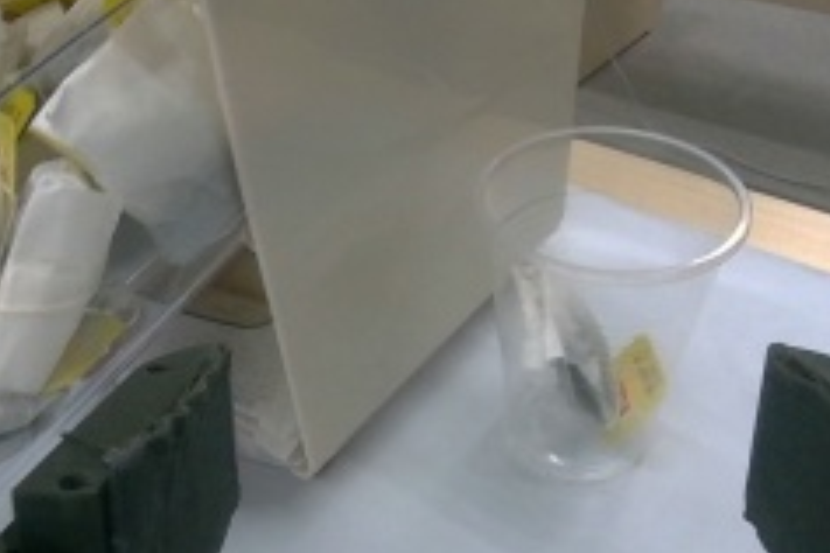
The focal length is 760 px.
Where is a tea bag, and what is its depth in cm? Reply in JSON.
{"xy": [71, 215], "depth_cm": 13.7}
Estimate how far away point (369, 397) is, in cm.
23.8
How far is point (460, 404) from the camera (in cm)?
27.2
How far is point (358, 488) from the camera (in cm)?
24.8
